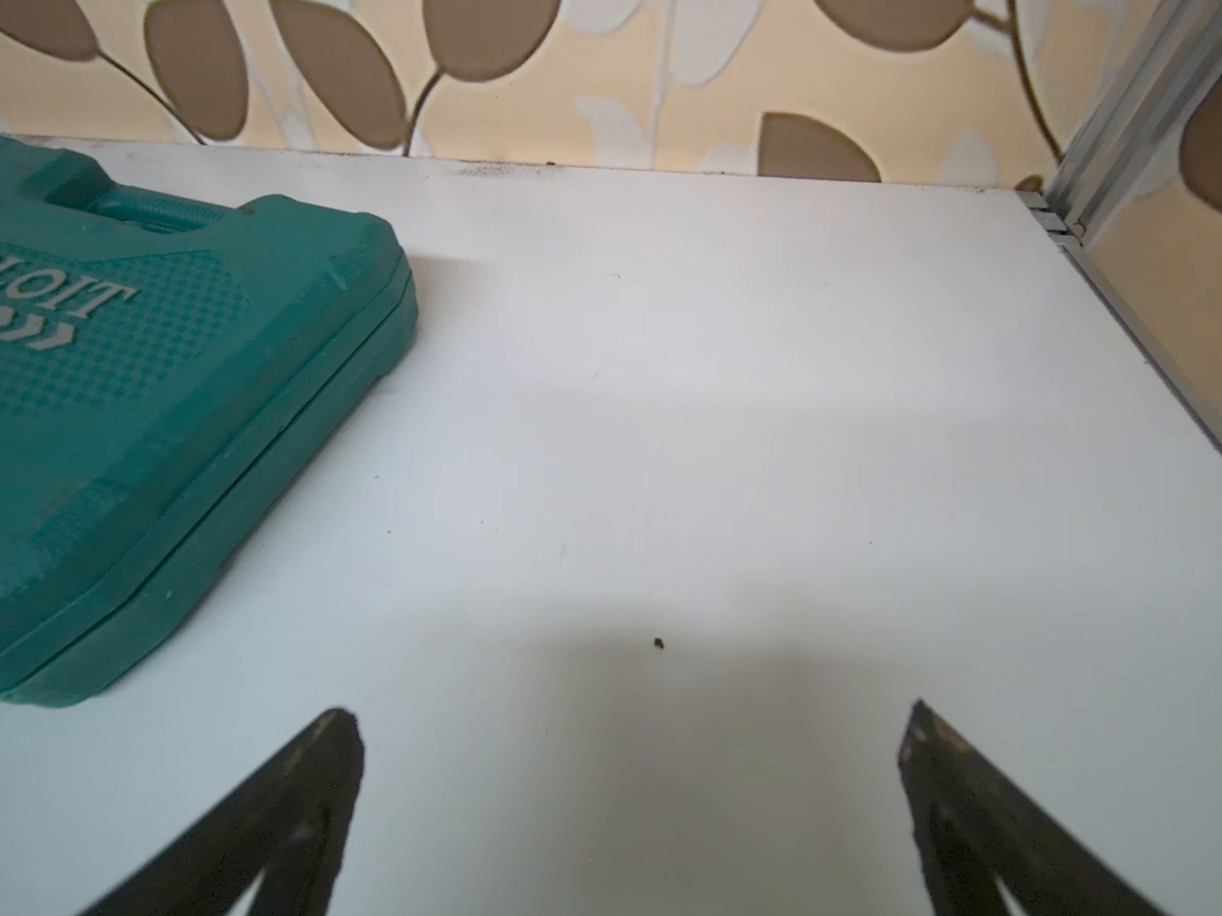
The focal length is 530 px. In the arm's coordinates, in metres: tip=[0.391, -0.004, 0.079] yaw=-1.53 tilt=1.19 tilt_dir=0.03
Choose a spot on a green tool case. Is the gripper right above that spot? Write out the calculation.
Green tool case: pixel (110, 410)
Going straight down, the gripper lands at: (627, 816)
Offset right in the picture ≈ -0.160 m
Offset up in the picture ≈ 0.087 m
Picture right, in the arm's axes = (cos(yaw), sin(yaw)) = (cos(-1.53), sin(-1.53)) = (0.041, -0.999)
Picture up, in the arm's axes = (-sin(yaw), cos(yaw)) = (0.999, 0.041)
Move = offset right · picture right + offset up · picture up = -0.160 · (0.041, -0.999) + 0.087 · (0.999, 0.041) = (0.080, 0.163) m
New position = tip + move = (0.391, -0.004) + (0.080, 0.163) = (0.471, 0.159) m
Length of the move = √(0.080² + 0.163²) = 0.182 m
Lined up (within 0.02 m)? 0.182 ≥ 0.02, so no
